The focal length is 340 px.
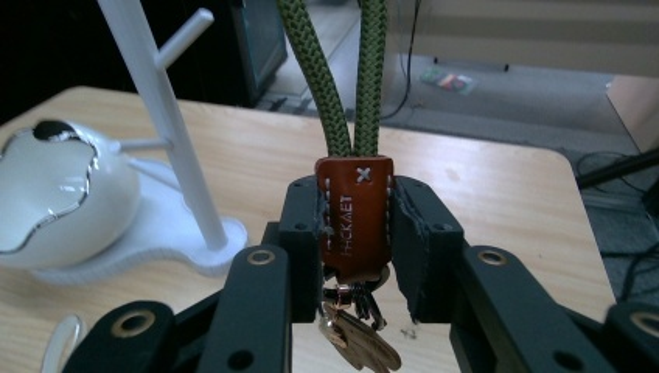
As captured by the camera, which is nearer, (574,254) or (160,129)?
(160,129)

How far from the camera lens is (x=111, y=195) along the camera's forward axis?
0.922ft

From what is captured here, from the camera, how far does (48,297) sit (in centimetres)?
30.2

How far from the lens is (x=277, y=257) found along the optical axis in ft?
0.229

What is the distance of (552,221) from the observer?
345mm

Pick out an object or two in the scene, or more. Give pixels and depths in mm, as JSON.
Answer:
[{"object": "keychain", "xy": [353, 210], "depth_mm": 92}]

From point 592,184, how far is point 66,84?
75.14 inches

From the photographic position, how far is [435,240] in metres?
0.073

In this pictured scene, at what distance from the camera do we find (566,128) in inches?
60.76

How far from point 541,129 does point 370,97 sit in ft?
5.767

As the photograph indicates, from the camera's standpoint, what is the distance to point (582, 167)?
135.0 cm

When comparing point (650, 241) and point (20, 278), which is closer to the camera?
point (20, 278)

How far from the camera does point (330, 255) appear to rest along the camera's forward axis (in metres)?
0.094

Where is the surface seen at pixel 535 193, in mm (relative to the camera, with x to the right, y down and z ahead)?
(230, 8, 374)

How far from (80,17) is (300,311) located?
152.2cm

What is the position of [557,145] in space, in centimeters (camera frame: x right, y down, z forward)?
(98.9, -17.7, 145.3)

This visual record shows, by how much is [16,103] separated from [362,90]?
1395mm

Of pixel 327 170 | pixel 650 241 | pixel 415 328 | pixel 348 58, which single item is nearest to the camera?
pixel 327 170
